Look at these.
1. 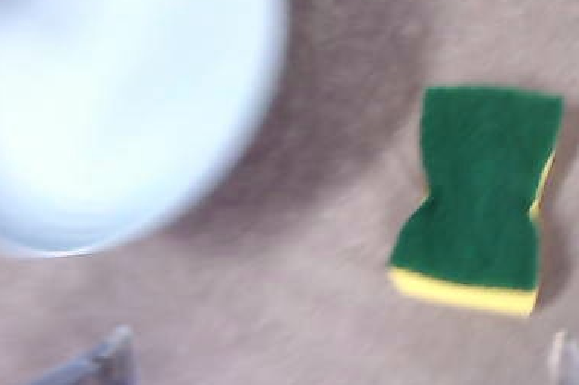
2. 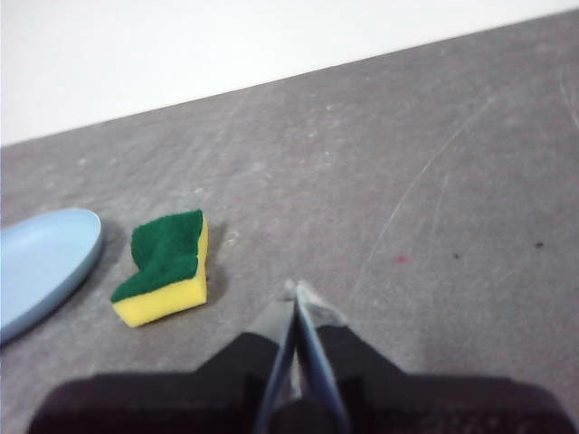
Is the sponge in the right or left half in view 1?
right
